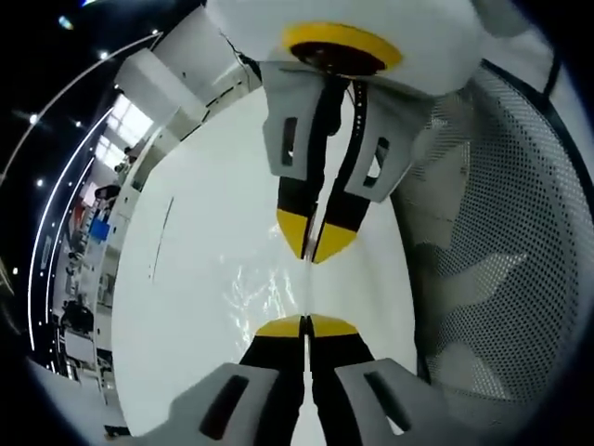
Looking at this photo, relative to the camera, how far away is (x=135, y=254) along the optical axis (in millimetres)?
555

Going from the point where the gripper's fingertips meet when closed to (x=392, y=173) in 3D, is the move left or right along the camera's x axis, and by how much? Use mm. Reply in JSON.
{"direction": "right", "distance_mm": 50}

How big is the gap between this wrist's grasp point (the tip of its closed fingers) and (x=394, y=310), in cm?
11.9

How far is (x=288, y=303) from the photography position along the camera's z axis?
0.754 ft

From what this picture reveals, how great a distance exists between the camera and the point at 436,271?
0.17 m

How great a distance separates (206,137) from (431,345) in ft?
2.77

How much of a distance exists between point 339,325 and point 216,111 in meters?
4.62

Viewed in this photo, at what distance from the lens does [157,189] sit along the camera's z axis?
0.70 meters

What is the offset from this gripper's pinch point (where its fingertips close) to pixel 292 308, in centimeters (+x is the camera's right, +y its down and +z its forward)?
(-0.7, 5.4, 10.0)

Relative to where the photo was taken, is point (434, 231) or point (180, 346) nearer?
point (434, 231)

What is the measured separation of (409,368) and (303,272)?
0.17 metres

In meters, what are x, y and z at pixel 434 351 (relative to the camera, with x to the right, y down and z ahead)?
(0.136, 0.130, 0.131)

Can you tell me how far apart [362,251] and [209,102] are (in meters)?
5.45

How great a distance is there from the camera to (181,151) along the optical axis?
73.9 centimetres

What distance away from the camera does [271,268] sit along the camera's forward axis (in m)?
0.26

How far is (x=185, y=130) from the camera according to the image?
332.1 cm

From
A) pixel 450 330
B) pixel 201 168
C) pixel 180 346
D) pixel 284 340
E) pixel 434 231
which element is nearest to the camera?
pixel 284 340

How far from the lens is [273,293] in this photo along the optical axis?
0.803 feet

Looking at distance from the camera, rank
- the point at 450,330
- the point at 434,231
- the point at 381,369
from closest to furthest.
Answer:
the point at 381,369 < the point at 450,330 < the point at 434,231

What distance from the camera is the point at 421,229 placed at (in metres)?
0.19

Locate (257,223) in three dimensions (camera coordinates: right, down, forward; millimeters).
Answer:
(-69, 0, 309)

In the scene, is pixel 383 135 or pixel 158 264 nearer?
pixel 383 135

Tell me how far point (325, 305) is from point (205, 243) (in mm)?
265

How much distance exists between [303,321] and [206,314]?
0.26 metres

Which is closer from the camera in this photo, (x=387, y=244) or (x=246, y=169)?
(x=387, y=244)

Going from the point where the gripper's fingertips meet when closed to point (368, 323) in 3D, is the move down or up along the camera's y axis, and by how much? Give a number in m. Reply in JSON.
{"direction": "down", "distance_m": 0.056}

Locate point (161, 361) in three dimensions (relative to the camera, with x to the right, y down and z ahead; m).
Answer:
(-0.323, 0.322, 0.278)
